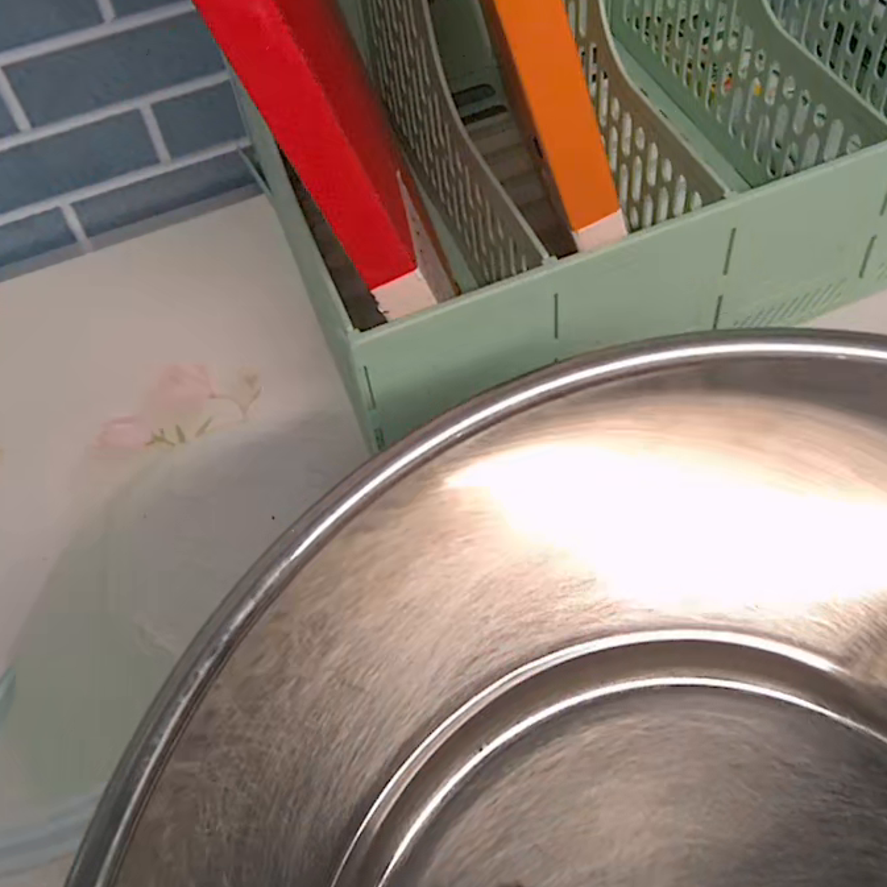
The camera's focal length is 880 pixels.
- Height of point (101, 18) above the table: 9.5 cm
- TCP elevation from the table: 22.3 cm
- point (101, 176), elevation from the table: 1.5 cm
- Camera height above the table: 32.9 cm
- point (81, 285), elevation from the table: 0.0 cm
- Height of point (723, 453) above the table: 14.4 cm
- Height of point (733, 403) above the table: 16.1 cm
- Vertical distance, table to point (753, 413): 15.7 cm
